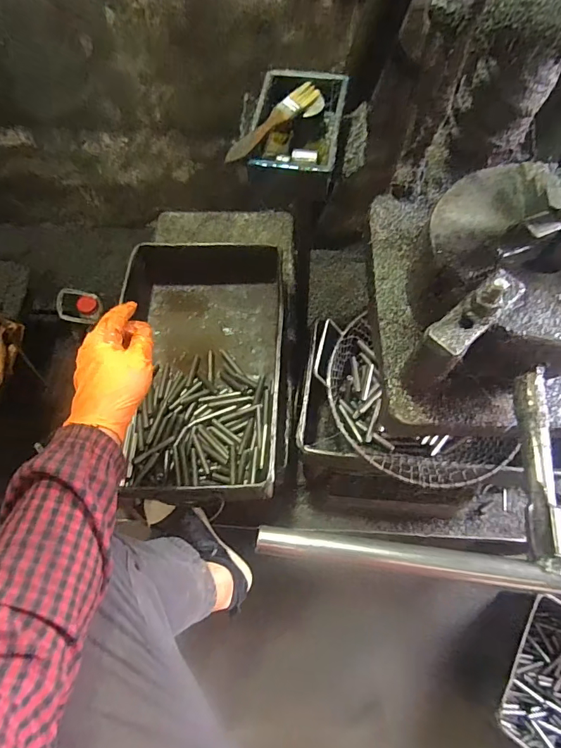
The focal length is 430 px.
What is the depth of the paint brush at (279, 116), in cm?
46.9
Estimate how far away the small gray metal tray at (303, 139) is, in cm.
50.1
